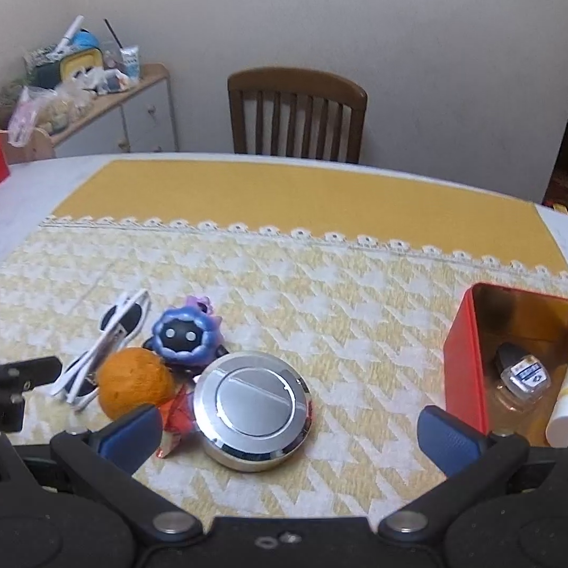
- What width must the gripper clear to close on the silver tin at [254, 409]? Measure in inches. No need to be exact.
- 3 inches
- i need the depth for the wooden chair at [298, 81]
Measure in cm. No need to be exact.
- 95 centimetres
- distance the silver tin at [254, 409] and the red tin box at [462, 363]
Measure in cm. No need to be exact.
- 14 centimetres
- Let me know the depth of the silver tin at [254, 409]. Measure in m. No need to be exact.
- 0.23 metres
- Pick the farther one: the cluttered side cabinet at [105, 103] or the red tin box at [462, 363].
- the cluttered side cabinet
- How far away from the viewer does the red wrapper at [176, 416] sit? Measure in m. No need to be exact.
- 0.22 metres
